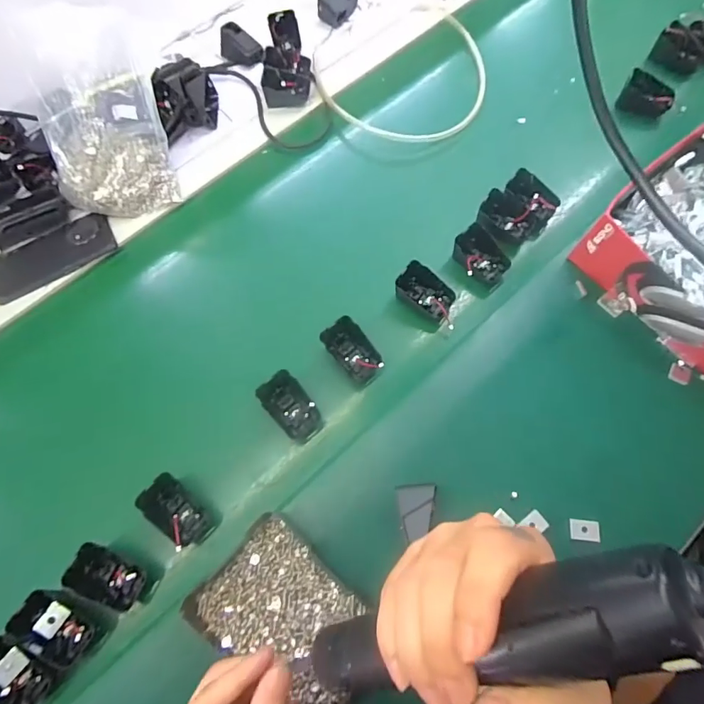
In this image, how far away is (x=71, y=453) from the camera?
88.2 cm

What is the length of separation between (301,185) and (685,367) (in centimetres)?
55.3

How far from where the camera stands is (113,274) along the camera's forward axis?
618 millimetres

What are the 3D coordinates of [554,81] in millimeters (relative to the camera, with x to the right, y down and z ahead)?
(300, -399, 667)

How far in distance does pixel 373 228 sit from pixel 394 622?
0.607m

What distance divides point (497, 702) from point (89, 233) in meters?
0.642

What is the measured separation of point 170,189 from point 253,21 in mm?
364

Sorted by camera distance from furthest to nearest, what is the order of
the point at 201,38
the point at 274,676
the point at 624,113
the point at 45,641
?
1. the point at 201,38
2. the point at 624,113
3. the point at 45,641
4. the point at 274,676

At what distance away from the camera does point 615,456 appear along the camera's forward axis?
1.577 feet

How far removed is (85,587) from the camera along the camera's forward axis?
42.9 cm

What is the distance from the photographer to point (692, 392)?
497mm

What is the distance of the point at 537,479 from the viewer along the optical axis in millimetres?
467

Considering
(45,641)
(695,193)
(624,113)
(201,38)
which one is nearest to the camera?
(45,641)

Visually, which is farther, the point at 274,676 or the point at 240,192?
the point at 240,192

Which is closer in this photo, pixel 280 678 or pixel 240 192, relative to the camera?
pixel 280 678

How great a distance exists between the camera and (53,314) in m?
0.603

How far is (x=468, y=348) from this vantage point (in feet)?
1.721

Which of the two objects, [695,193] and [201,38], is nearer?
[695,193]

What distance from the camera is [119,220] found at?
0.607m

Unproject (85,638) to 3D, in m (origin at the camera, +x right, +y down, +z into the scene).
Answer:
(-0.253, 0.272, 0.428)

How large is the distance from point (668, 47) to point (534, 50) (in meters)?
0.180

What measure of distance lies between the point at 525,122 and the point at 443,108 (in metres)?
0.126

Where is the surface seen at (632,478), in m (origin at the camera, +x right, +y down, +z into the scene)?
(0.295, 0.133, 0.473)
